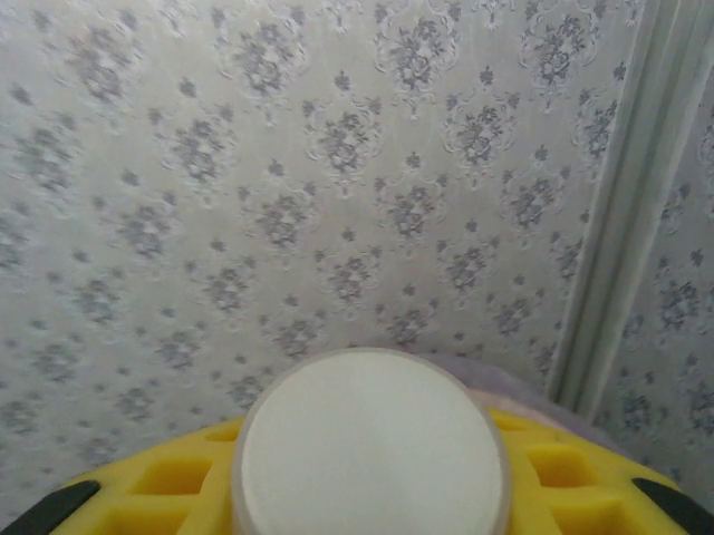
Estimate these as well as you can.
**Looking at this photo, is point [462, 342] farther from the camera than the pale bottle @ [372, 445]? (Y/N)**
Y

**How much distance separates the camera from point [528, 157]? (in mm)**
385mm

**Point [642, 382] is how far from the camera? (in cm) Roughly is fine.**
42cm

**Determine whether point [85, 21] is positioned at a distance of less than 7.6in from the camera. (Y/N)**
N

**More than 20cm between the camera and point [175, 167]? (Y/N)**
Y

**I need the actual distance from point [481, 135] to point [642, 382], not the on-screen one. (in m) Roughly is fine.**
0.29m

